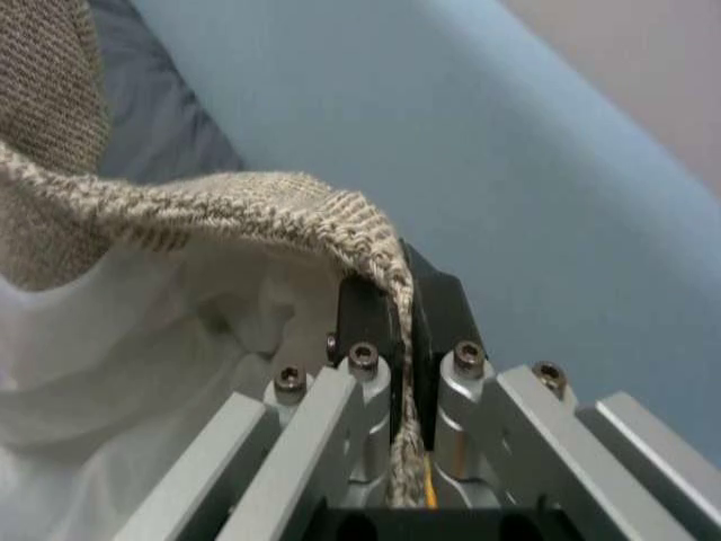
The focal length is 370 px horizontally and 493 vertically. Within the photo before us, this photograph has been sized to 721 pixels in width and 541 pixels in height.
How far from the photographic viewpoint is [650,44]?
440mm

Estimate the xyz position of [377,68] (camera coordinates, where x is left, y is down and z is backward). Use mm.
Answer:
(-29, -210, -506)

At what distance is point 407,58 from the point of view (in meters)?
0.477

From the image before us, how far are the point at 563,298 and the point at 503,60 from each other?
22.2 centimetres

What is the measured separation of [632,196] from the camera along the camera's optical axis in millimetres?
380

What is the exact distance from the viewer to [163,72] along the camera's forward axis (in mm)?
708

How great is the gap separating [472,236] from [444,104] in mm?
132

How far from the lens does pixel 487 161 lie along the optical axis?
17.66 inches

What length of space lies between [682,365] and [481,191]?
0.251 m

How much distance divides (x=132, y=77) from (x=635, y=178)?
0.762 metres

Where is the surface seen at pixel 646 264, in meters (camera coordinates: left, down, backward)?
(-0.301, -0.005, -0.378)

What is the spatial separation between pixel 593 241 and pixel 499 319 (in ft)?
0.433

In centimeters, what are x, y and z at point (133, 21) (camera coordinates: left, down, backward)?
(46.0, -38.4, -74.8)

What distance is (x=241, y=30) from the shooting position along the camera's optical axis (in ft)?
2.102

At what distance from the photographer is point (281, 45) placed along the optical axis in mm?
595

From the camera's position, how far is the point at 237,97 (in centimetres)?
68.7

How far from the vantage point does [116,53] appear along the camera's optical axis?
0.658m

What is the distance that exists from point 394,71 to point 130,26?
23.19 inches
